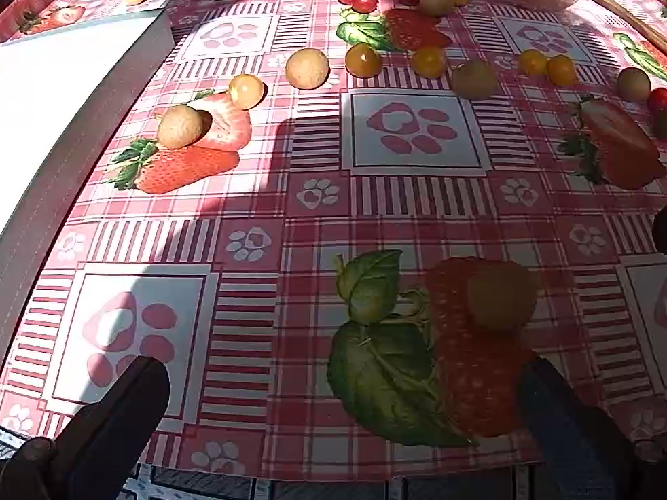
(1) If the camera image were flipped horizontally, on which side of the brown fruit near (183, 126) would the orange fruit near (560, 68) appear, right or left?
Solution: left
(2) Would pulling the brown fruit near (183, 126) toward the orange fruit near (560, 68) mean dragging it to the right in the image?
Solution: yes
